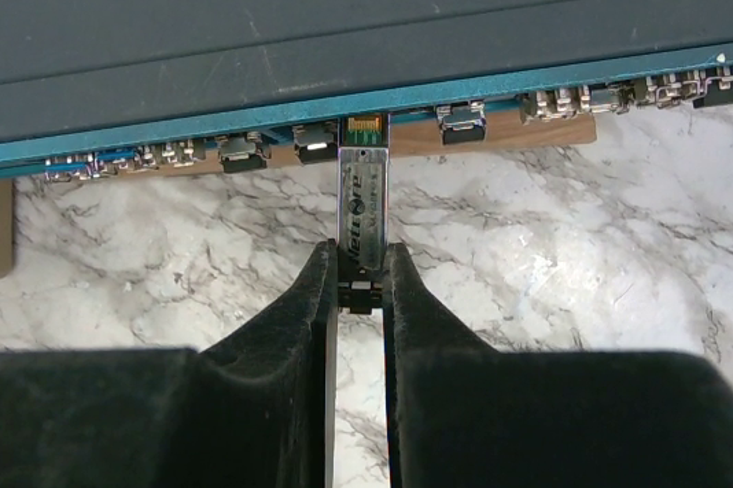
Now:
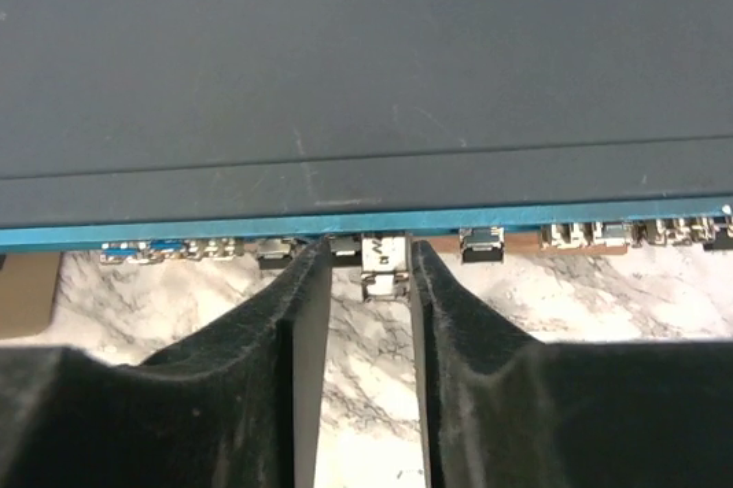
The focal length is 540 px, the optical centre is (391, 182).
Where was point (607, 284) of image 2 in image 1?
[577, 173]
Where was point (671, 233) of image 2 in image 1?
[662, 91]
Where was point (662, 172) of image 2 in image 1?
[652, 24]
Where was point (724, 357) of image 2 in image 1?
on the gripper
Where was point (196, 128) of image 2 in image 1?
[132, 16]
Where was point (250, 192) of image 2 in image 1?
[204, 84]
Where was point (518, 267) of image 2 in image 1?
[489, 164]
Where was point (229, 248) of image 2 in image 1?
[189, 151]
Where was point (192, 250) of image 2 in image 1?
[147, 157]
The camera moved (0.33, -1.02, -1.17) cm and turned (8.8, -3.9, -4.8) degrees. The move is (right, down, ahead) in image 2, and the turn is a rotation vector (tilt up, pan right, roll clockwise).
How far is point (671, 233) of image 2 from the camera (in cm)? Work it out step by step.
Match in image 1: (662, 91)
Lens distortion: small
With the camera's turn undone = (662, 91) rotated by (-8.8, 3.9, 4.8) degrees = (710, 198)
Shift in x = 710 - 671 = 39 px
Pixels from centre = 710 - 391 = 319 px
Depth = (focal length * move right - pixels from centre * move ahead) / shift = (540 * 0.33 - 319 * (-1.17)) / 39 = (178.2 - (-373.23)) / 39 = 551.43 / 39 = 14.1 cm
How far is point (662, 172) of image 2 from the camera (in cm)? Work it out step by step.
Match in image 1: (652, 24)
Lens distortion: small
With the camera's turn undone = (652, 24) rotated by (-8.8, 3.9, 4.8) degrees = (699, 130)
Shift in y = 130 - 172 = -42 px
Pixels from centre = 130 - 182 = -52 px
Depth = (focal length * move down - pixels from centre * move ahead) / shift = (540 * (-1.02) - (-52) * (-1.17)) / (-42) = (-550.8 - 60.84) / (-42) = -611.64 / (-42) = 14.6 cm
